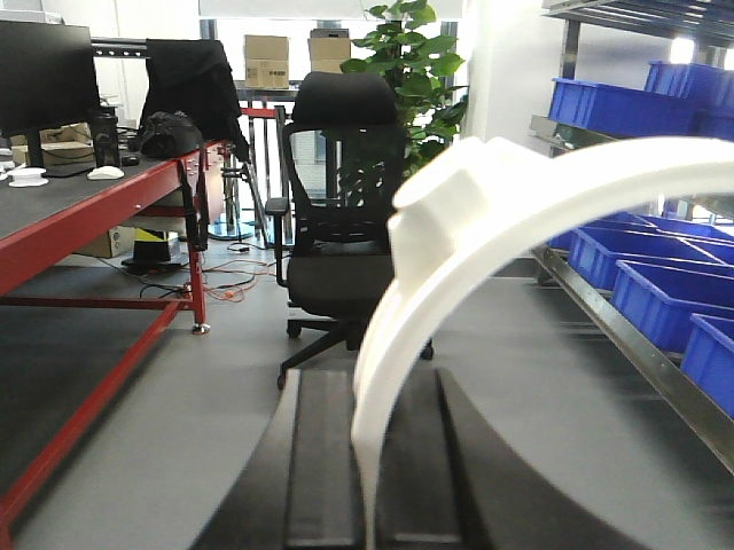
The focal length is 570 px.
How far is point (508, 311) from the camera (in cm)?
256.8
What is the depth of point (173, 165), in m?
2.060
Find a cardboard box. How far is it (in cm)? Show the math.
Pixel: (266, 52)
Edge pixels: (266, 36), (266, 87)
Size in pixels = 87 - 36 = 51 px
Actual size ≈ 26.6 cm
Depth = focal length * actual size / size in pixels = 570 * 26.6 / 51 = 297.3 cm
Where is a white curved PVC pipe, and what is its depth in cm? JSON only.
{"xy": [490, 199], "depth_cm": 8.5}
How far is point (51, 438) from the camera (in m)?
1.735
